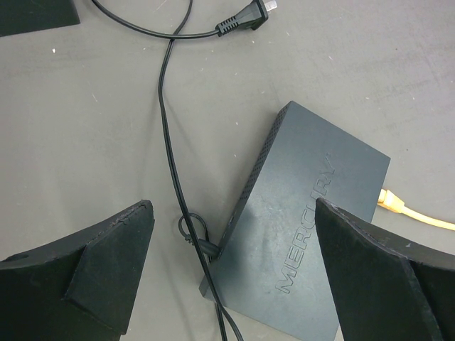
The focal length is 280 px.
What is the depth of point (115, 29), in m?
0.224
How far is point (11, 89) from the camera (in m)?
0.199
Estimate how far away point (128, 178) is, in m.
0.206
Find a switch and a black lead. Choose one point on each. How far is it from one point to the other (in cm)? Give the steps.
Switch: at (306, 214), depth ~ 20.3 cm
Black lead: at (169, 143), depth ~ 21.7 cm
Difference in the image plane ~ 11.6 cm
Depth difference = 21.7 - 20.3 = 1.4 cm
Total distance = sqrt(difference in the image plane**2 + depth difference**2) = sqrt(11.6**2 + 1.4**2) = 11.7 cm
